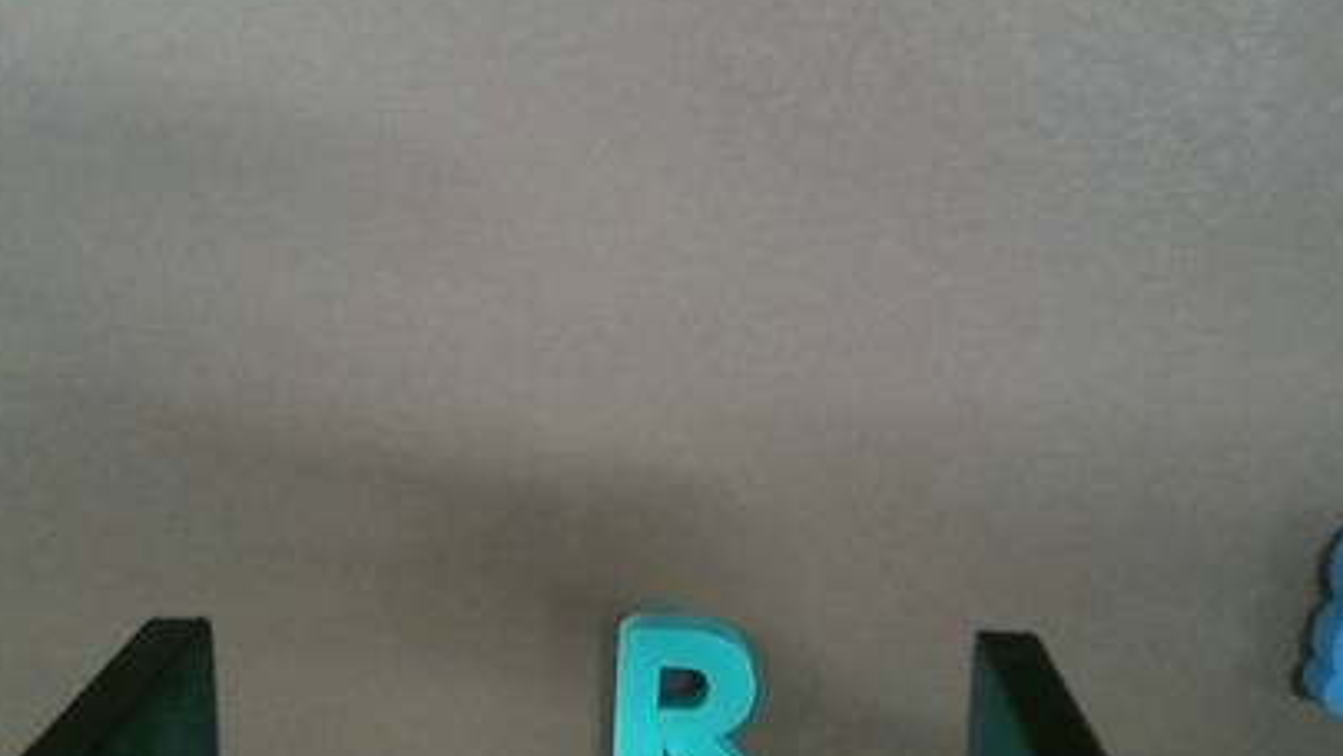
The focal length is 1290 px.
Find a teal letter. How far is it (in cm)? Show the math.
Position in the image: (678, 724)
Edge pixels: (614, 707), (746, 713)
Span in the image = sqrt((746 - 614)^2 + (713 - 707)^2) = 132 px
Physical span ≈ 2.4 cm
Depth = focal length * physical span / span in the image = 1290 * 2.4 / 132 = 23.5 cm
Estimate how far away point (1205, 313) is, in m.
0.233
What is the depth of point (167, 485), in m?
0.236
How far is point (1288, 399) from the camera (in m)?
0.235
